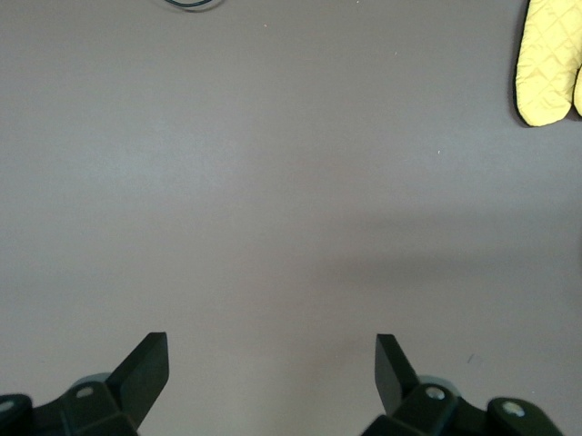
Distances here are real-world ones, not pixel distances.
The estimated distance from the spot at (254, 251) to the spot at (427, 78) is 41.2 cm.
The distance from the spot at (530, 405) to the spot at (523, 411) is 0.7 cm.
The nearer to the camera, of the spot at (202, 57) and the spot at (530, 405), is the spot at (530, 405).
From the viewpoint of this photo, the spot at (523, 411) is 9.4 cm away.
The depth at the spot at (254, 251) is 60.7 cm.
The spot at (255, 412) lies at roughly 63.8 cm from the camera.
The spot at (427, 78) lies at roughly 58.6 cm from the camera.
